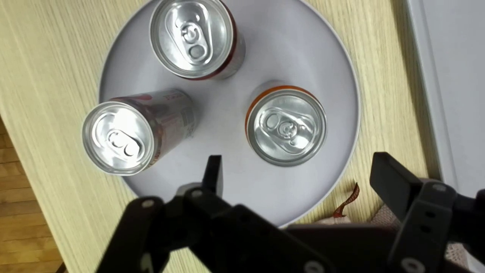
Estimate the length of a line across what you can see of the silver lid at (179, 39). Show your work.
Actual span ≈ 5.3 cm
Edge pixels: (150, 39), (232, 39)
Span in the image = 232 - 150 = 82 px
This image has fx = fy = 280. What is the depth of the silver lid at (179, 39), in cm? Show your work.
Depth = focal length · actual span / span in the image = 280 · 5.3 / 82 = 18.1 cm
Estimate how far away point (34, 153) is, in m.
0.319
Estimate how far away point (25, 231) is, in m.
1.209
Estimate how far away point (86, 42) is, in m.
0.286
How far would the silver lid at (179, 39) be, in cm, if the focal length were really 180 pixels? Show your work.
Depth = focal length · actual span / span in the image = 180 · 5.3 / 82 = 11.6 cm
